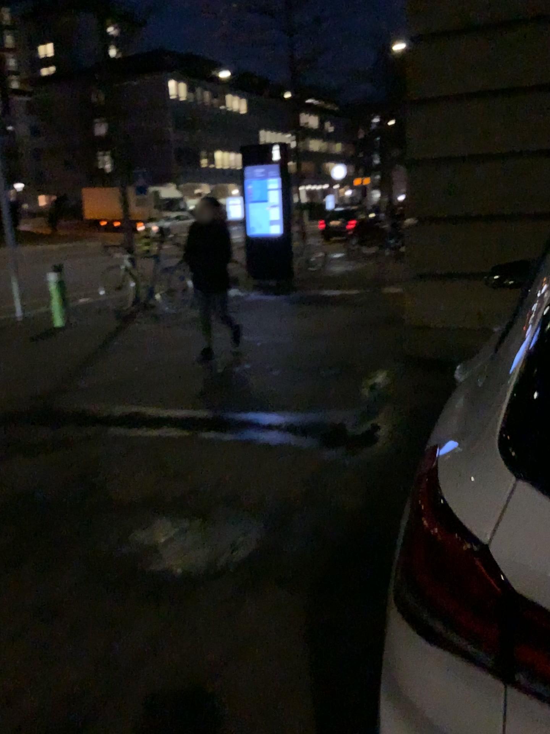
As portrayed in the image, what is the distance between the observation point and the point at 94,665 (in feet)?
6.64

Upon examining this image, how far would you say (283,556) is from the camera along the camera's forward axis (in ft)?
8.64

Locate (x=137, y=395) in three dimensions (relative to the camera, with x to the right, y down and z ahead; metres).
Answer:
(-1.07, 0.29, 4.84)

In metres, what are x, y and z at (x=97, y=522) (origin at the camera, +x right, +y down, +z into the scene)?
(-0.84, 0.78, 2.93)

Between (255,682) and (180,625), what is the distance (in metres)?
0.40

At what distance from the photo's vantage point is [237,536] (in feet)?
9.18

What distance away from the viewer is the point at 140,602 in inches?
92.1

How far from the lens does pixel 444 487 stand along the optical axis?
0.92m

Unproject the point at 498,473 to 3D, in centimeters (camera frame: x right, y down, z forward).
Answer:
(31, 16, 84)

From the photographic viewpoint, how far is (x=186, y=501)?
3129 mm

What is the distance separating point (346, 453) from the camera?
3754 mm

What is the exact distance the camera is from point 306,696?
6.14 feet

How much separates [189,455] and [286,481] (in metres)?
0.69

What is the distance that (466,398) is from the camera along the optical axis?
1146mm

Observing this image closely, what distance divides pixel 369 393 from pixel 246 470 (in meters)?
1.60
